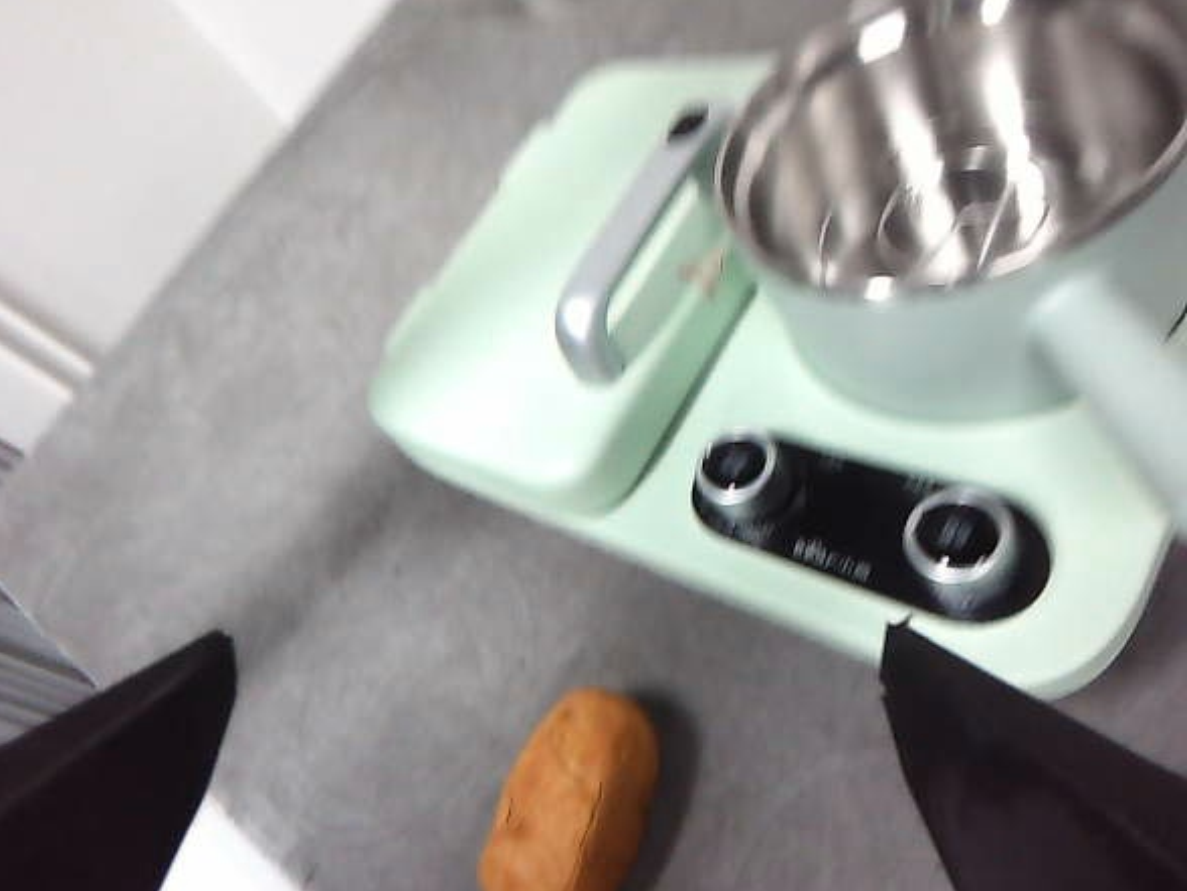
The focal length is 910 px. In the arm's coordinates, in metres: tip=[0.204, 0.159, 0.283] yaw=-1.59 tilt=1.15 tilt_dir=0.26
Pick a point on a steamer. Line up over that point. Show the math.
Steamer: pixel (945, 178)
Going straight down, the gripper lands: below the image
Offset right in the image ≈ 0.080 m
Offset up in the image ≈ 0.251 m
Image right, in the arm's axes = (cos(yaw), sin(yaw)) = (cos(-1.59), sin(-1.59)) = (-0.019, -1.000)
Image up, in the arm's axes = (-sin(yaw), cos(yaw)) = (1.000, -0.019)
Move = offset right × image right + offset up × image up = 0.080 × (-0.019, -1.000) + 0.251 × (1.000, -0.019) = (0.249, -0.085) m
New position = tip + move = (0.204, 0.159) + (0.249, -0.085) = (0.453, 0.074) m
Length of the move = √(0.249² + (-0.085)²) = 0.263 m
Already lined up (within 0.02 m)? 0.263 ≥ 0.02, so no
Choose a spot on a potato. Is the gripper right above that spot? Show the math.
Potato: pixel (572, 805)
Going straight down, the gripper lands: below the image
Offset right in the image ≈ -0.119 m
Offset up in the image ≈ 0.060 m
Image right, in the arm's axes = (cos(yaw), sin(yaw)) = (cos(-1.59), sin(-1.59)) = (-0.019, -1.000)
Image up, in the arm's axes = (-sin(yaw), cos(yaw)) = (1.000, -0.019)
Move = offset right × image right + offset up × image up = -0.119 × (-0.019, -1.000) + 0.060 × (1.000, -0.019) = (0.062, 0.118) m
New position = tip + move = (0.204, 0.159) + (0.062, 0.118) = (0.266, 0.277) m
Length of the move = √(0.062² + 0.118²) = 0.133 m
Lined up (within 0.02 m)? 0.133 ≥ 0.02, so no
